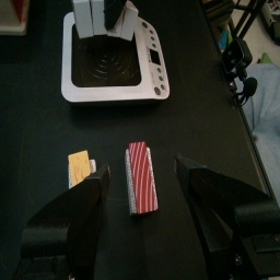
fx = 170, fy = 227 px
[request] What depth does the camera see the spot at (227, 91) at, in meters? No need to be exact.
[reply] About 0.35 meters.
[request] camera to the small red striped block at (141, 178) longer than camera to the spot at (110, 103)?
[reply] No.
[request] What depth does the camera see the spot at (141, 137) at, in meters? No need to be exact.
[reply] About 0.28 meters.
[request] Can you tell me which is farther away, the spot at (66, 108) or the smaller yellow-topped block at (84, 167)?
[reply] The spot at (66, 108).
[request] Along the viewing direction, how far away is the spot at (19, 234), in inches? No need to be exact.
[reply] About 8 inches.
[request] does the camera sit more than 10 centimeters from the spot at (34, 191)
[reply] Yes.
